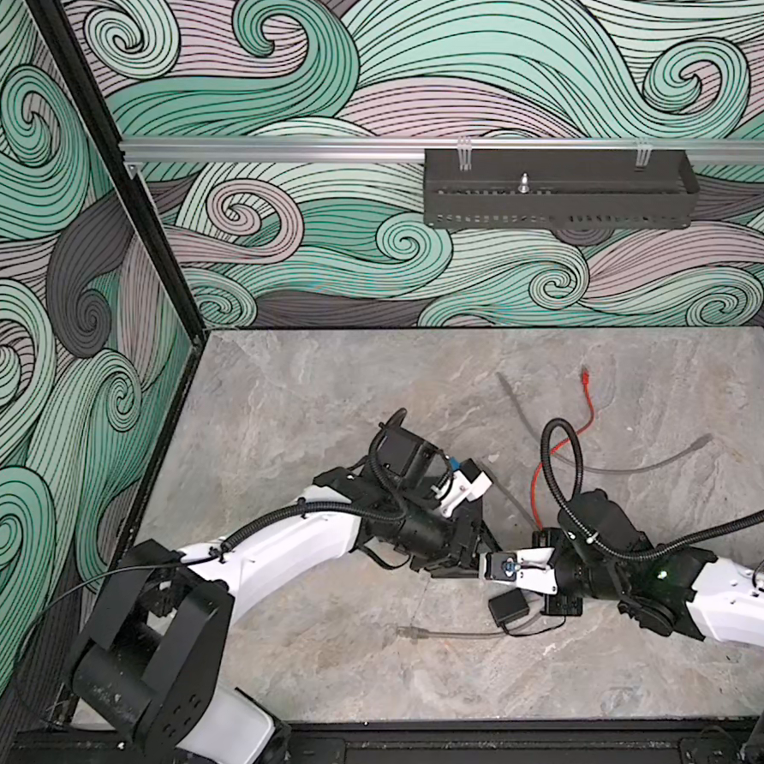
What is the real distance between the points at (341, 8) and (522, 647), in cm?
90.5
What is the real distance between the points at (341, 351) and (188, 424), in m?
0.303
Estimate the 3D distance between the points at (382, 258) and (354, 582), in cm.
58.9
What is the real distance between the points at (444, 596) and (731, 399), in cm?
64.0
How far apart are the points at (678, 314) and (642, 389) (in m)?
0.220
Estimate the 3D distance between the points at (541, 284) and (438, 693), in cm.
75.2
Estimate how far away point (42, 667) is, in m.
0.826
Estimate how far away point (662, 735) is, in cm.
79.1
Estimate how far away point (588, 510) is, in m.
0.651
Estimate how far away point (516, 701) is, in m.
0.809
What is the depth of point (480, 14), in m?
0.855
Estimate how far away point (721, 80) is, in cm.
92.0
